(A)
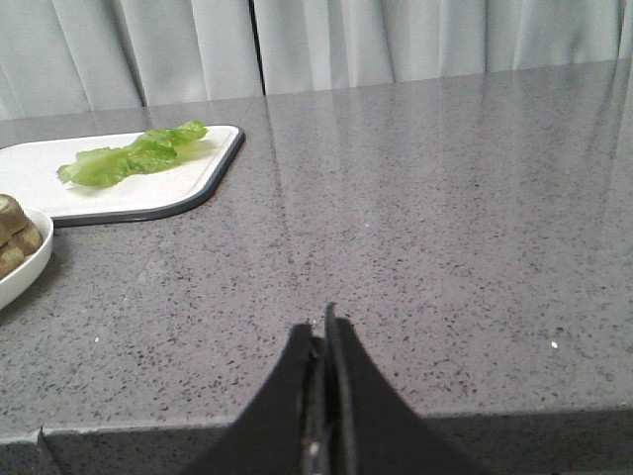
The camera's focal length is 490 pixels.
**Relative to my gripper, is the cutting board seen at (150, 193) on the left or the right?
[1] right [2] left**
2

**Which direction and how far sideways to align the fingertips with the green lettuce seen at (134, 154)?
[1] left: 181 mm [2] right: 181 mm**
1

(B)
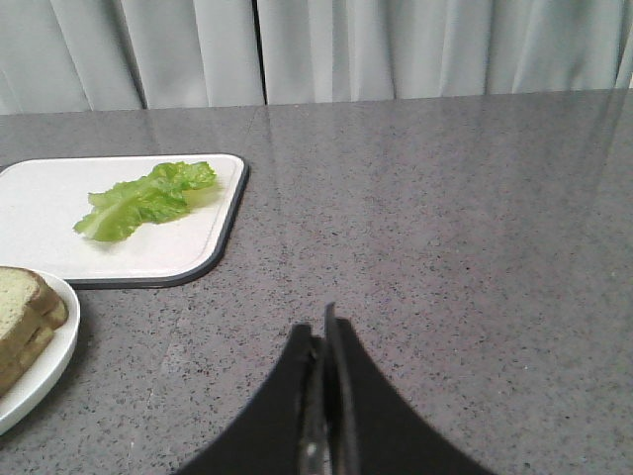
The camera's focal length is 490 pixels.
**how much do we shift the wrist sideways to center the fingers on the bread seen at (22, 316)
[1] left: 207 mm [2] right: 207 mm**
1

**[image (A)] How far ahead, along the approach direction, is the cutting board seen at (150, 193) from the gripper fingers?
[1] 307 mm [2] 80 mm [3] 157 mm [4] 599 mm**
1

